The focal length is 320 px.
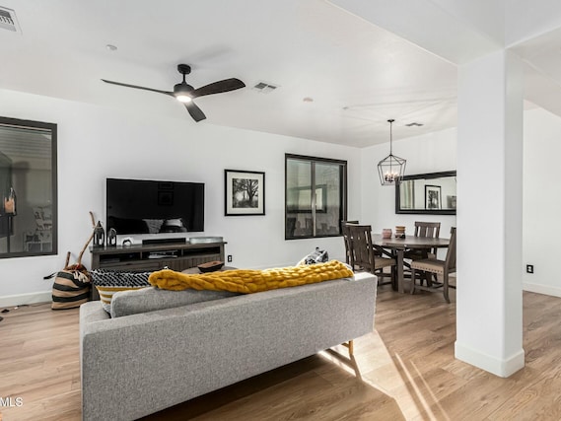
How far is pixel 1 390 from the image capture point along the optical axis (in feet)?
6.54

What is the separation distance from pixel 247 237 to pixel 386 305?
103 inches

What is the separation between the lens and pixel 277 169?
5936 mm

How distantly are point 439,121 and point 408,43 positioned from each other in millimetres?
2781

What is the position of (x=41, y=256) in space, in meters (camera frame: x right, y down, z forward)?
(-3.02, 0.59, 3.88)

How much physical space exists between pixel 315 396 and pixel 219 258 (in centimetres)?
299

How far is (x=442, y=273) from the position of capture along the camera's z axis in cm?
403

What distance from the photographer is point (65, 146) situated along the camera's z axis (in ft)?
13.2

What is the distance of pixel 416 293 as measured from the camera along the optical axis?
14.5ft

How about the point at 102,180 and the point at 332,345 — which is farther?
the point at 102,180

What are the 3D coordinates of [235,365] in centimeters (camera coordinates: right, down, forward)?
(-27, 92, 186)

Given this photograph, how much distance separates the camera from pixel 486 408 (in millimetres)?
1910

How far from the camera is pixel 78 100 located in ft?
13.1

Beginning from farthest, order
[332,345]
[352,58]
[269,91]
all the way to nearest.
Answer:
[269,91] > [352,58] > [332,345]

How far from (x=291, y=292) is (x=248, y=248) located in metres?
3.57

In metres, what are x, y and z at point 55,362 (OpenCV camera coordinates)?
(-1.74, 1.17, 2.37)

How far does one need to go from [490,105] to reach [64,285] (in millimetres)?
4541

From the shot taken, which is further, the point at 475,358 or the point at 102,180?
the point at 102,180

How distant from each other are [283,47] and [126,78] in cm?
173

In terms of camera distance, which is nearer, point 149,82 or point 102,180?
point 149,82

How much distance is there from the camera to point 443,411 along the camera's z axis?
1.88 m

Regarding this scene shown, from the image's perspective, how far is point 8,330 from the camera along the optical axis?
2.97 metres

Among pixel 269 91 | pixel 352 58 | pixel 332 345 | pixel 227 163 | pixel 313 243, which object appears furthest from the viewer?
pixel 313 243
